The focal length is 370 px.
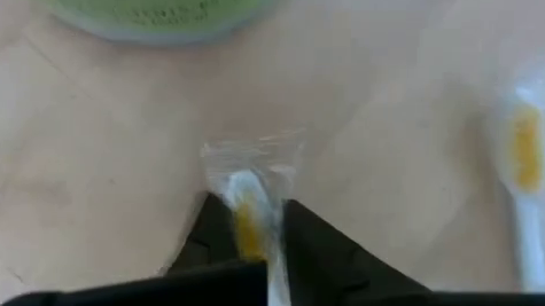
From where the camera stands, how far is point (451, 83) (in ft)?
0.39

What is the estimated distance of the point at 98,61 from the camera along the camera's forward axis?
106 mm

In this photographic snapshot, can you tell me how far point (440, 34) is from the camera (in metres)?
0.12

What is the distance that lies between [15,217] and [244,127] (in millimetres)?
74

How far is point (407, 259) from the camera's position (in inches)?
4.75

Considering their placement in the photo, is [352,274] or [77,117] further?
[77,117]

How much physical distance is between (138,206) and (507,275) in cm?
11.9

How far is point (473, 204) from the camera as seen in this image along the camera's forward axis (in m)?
0.12

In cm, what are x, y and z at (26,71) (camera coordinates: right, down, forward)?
(-7.3, -2.4, 10.4)

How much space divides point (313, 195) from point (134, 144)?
5.7cm

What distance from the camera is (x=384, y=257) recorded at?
4.69 inches

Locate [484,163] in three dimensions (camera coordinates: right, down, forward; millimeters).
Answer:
(67, 3, 122)

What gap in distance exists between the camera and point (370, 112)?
0.12 meters

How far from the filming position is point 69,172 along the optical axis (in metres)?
0.11

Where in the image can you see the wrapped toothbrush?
(258, 241)

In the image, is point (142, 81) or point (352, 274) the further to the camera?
point (142, 81)

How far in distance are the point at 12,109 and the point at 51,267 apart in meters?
0.05
